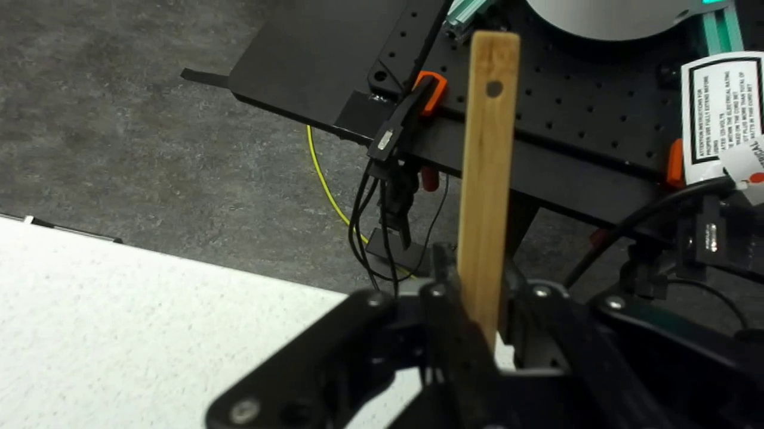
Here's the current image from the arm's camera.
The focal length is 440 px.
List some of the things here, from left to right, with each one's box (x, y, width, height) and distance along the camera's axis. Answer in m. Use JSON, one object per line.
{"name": "black orange clamp", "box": [367, 72, 79, 177], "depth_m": 0.397}
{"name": "black perforated metal plate", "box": [367, 0, 83, 99], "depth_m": 0.388}
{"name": "black perforated metal plate", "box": [380, 1, 320, 177], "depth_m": 0.351}
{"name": "white warning label tag", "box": [682, 52, 82, 132], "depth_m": 0.292}

